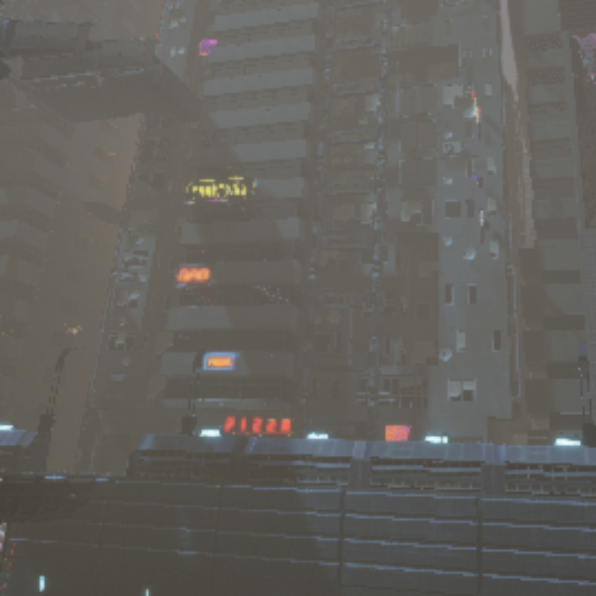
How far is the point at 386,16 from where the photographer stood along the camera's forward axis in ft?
169

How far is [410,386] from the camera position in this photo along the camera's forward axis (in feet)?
155

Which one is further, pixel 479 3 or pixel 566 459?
pixel 479 3

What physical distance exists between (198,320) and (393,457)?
20.2m

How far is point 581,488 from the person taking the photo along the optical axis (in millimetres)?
30516

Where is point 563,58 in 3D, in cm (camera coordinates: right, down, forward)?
(1847, -1654, 4547)

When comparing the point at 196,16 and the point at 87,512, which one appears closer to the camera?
the point at 87,512

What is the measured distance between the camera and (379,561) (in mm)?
32390

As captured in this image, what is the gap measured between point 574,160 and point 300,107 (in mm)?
19885

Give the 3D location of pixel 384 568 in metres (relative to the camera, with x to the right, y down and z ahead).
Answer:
(3.85, 11.02, 32.29)

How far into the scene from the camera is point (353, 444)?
34881 millimetres

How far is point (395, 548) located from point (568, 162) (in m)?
28.6

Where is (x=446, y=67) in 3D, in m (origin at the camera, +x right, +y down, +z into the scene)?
(11.62, -18.01, 52.24)

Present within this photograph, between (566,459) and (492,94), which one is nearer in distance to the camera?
(566,459)

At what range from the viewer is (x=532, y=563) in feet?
98.8

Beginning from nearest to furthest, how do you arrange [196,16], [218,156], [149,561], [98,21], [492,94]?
[149,561]
[492,94]
[218,156]
[196,16]
[98,21]

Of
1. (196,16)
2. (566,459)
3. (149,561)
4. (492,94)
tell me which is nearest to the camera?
(566,459)

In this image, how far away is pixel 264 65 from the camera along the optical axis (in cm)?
5332

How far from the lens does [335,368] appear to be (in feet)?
152

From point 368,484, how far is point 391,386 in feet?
47.7

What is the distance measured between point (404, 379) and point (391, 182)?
13672 mm

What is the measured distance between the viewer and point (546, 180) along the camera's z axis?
47618mm

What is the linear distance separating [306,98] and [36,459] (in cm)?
2870
